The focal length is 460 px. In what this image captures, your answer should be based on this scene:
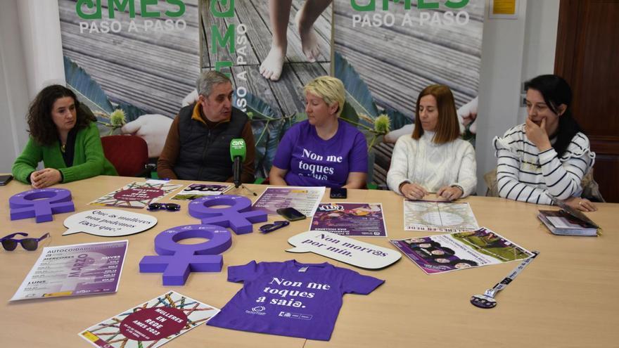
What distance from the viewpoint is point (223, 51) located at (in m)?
3.68

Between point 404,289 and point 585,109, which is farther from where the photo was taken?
point 585,109

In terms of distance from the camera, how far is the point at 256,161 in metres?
3.81

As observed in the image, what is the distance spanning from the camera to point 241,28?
11.9 feet

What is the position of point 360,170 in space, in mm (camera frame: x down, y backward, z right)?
(-21, -2730, 301)

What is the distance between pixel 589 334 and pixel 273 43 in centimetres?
300

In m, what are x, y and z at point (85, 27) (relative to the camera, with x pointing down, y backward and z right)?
(-1.26, -3.97, -1.93)

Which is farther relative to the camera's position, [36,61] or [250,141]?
[36,61]

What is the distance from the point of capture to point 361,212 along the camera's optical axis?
196 centimetres

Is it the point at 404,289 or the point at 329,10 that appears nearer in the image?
the point at 404,289

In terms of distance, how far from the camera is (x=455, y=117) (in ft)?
8.24

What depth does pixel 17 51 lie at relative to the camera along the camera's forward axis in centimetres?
421

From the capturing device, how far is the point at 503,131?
357 cm

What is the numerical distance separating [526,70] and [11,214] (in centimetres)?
341

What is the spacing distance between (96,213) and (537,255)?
5.56ft

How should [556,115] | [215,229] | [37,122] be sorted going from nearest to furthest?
[215,229]
[556,115]
[37,122]

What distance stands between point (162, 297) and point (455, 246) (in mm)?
963

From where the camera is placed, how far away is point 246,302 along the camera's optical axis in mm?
1215

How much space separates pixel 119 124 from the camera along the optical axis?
4062 mm

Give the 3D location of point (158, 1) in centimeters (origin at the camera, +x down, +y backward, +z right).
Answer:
(-141, -379, -124)

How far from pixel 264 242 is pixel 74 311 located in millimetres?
644

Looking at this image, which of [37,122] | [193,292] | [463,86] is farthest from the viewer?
[463,86]

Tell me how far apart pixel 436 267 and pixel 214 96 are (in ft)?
6.25
